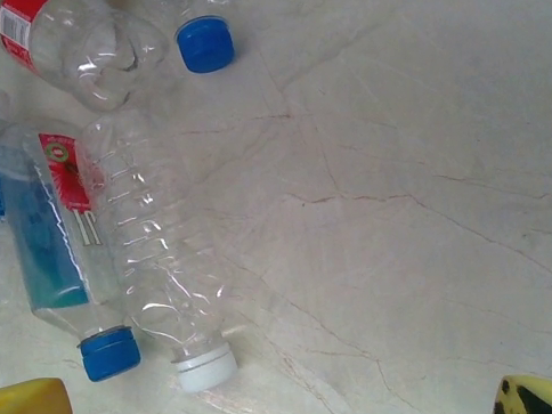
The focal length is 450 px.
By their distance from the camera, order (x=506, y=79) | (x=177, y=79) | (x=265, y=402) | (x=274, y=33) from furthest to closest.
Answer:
(x=177, y=79), (x=274, y=33), (x=265, y=402), (x=506, y=79)

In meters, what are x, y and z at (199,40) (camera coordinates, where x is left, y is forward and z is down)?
(0.042, 0.251, -0.091)

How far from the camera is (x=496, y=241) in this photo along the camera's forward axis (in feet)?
0.70

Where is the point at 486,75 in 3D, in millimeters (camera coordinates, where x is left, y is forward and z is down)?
(-104, 225, -65)

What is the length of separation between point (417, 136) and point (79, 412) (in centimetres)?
27.5

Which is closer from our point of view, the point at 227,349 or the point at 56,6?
the point at 227,349

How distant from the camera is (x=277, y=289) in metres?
0.25

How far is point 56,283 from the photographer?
0.802 feet

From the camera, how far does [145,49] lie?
0.847 ft

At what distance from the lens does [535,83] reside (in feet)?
0.71

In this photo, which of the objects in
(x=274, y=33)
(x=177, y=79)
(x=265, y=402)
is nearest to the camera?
(x=265, y=402)

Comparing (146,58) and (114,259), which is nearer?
(114,259)

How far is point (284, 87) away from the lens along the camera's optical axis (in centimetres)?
26.5

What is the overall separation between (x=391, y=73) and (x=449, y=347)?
14.4cm

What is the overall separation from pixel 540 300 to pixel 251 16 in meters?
0.22

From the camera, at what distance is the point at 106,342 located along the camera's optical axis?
24.4 centimetres

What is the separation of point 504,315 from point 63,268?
22.9 centimetres

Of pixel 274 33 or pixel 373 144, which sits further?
pixel 274 33

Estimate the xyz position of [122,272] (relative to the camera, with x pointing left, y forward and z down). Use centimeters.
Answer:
(8.1, 23.5, 3.5)

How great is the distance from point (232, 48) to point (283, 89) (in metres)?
0.04

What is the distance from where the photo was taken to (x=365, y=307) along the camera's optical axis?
23.1cm

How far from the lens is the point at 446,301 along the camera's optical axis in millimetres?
218

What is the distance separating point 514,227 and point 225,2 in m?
0.21
